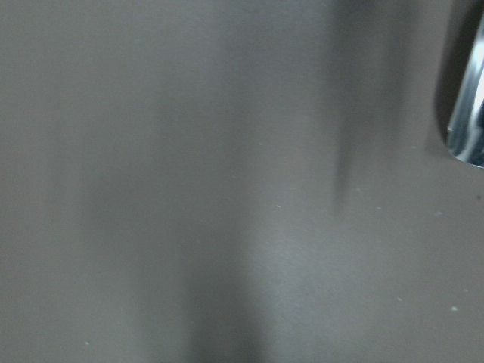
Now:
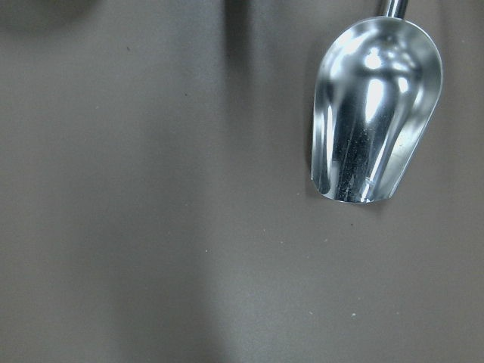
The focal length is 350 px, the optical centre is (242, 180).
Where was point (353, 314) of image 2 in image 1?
[453, 307]
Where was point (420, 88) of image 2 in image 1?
out of view
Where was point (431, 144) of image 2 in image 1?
out of view
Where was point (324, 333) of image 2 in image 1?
[412, 322]
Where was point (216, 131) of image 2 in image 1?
[317, 47]
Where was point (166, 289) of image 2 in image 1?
[226, 243]
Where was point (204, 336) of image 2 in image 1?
[264, 303]
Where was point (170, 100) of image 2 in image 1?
out of view
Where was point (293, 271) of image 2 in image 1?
[387, 244]
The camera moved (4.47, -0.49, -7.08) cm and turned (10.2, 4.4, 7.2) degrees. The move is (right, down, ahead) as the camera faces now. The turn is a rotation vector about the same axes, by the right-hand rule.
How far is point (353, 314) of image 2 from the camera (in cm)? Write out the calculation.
Match in image 1: (453, 307)
Lens distortion: small
Without the rotation = (453, 307) rotated by (-10.2, -4.4, -7.2) degrees = (451, 347)
Parallax in x = 451 - 353 = 98 px
Pixels from centre = 451 - 242 = 209 px
Depth = (focal length * move right - pixels from centre * move ahead) / parallax = (350 * 4.47 - 209 * (-7.08)) / 98 = (1564.5 - (-1479.72)) / 98 = 3044.22 / 98 = 31.1 cm
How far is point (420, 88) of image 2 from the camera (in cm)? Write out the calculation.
Match in image 1: out of view, so can't triangulate
Depth by eye: about 27.7 cm
